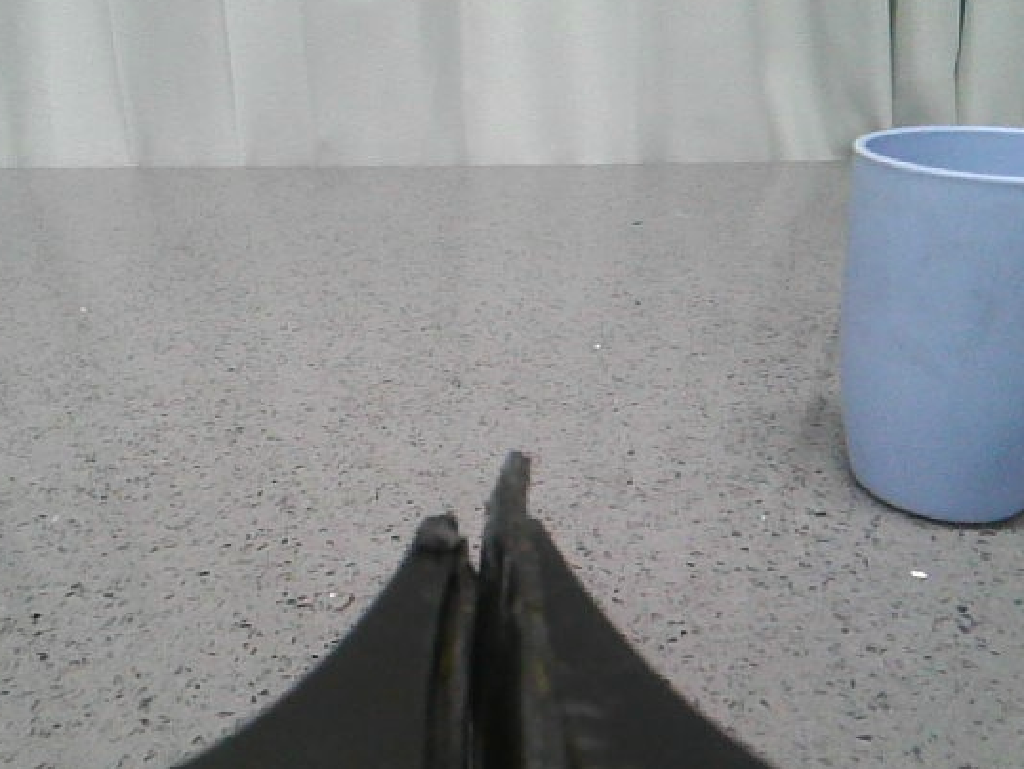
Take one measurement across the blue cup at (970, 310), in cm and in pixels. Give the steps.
Actual size: about 12.1 cm
Endpoints: (970, 128), (970, 521)
Size in pixels = 521 - 128 = 393 px
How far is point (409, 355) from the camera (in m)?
0.405
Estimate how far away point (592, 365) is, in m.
0.392
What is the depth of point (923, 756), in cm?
20.0
